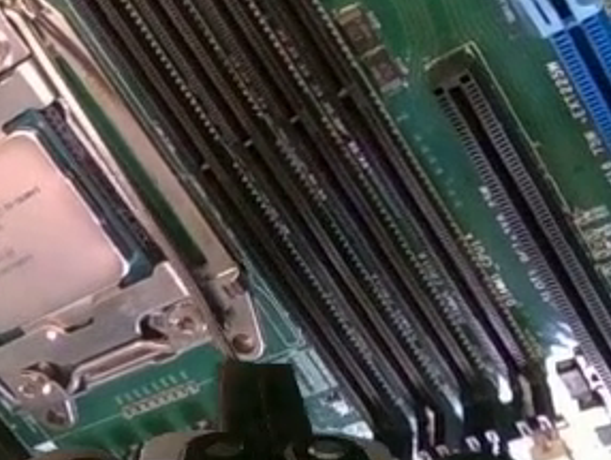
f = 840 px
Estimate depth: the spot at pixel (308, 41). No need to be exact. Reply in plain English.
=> It's roughly 15 cm from the lens.
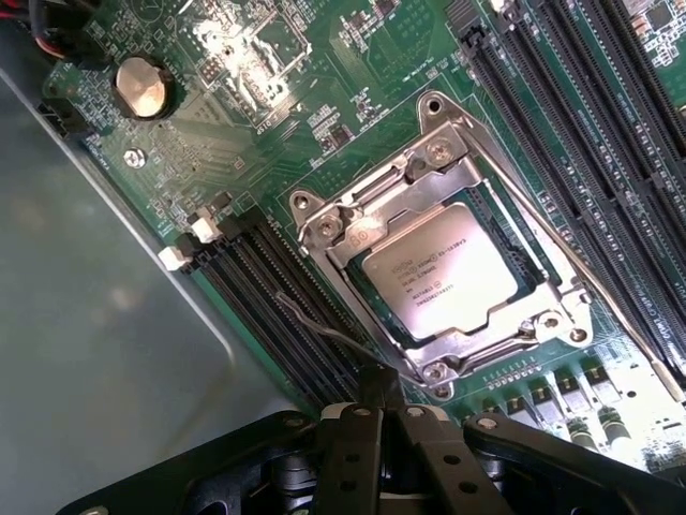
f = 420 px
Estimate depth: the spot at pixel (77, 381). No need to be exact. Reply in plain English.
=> It's roughly 12 cm from the lens.
